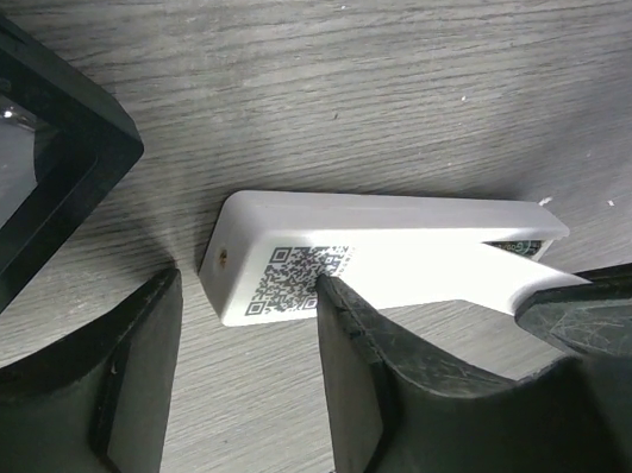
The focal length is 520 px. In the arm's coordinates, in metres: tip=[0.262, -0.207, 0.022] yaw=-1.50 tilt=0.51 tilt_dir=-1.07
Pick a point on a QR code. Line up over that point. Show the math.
QR code: at (286, 291)
Where the gripper would land: (245, 282)
Gap right in the image ≈ 0.007 m
Gap up in the image ≈ 0.002 m
Image right, in the arm's axes = (cos(yaw), sin(yaw)) = (cos(-1.50), sin(-1.50)) = (0.071, -0.997)
Image up, in the arm's axes = (-sin(yaw), cos(yaw)) = (0.997, 0.071)
Move = gap right * image right + gap up * image up = 0.007 * (0.071, -0.997) + 0.002 * (0.997, 0.071) = (0.002, -0.007) m
Goal = tip + move = (0.262, -0.207) + (0.002, -0.007) = (0.264, -0.214) m
Distance to move = sqrt(0.002^2 + (-0.007)^2) = 0.007 m
Lined up before moving (within 0.02 m)? 0.007 < 0.02, so yes
